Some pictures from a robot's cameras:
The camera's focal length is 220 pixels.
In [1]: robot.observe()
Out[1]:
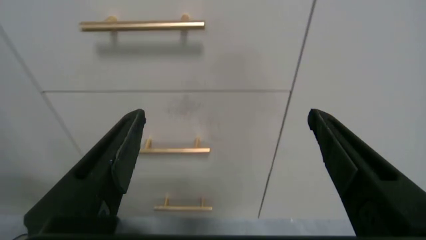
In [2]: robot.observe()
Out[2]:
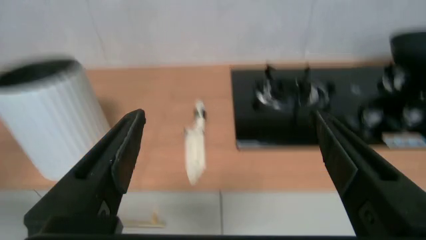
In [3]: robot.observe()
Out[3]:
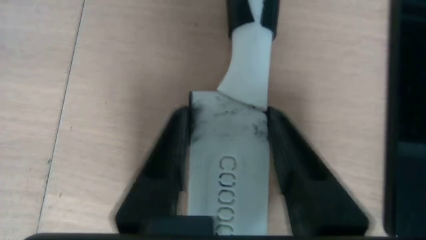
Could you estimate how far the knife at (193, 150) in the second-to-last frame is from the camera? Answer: ~0.473 meters
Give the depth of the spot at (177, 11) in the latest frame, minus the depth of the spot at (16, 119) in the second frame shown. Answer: -0.173 meters
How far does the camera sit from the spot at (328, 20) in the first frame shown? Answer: ~0.266 meters
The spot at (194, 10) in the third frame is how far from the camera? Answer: ~0.158 meters
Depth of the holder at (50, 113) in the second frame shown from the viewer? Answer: ~0.346 meters
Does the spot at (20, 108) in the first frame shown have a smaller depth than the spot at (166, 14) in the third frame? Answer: No
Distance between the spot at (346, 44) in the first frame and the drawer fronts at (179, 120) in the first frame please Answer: ~0.272 meters
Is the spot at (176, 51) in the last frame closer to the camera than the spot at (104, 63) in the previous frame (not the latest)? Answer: Yes
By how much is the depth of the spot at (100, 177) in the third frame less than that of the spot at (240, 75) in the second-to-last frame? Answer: 0.627 meters
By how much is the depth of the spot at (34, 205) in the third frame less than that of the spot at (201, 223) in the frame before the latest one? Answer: 0.408 meters
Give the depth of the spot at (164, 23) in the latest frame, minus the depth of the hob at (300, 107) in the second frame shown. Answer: -0.443 meters
